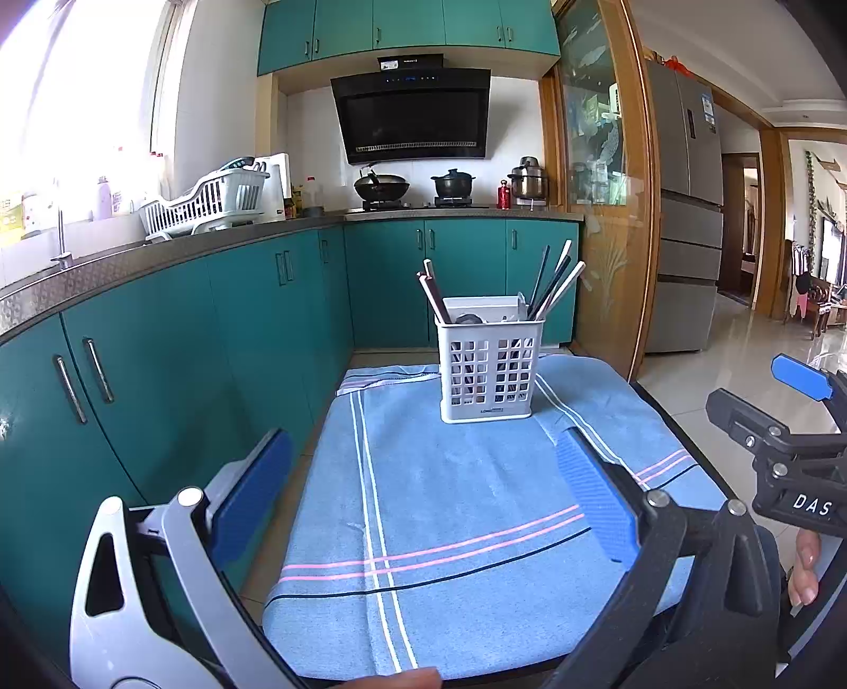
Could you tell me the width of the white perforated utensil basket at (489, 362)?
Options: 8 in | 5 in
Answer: 5 in
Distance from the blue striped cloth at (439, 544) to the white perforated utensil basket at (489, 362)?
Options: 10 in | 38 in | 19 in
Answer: 10 in
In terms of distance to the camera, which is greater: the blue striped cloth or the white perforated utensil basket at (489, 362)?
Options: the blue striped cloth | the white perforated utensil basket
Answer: the white perforated utensil basket
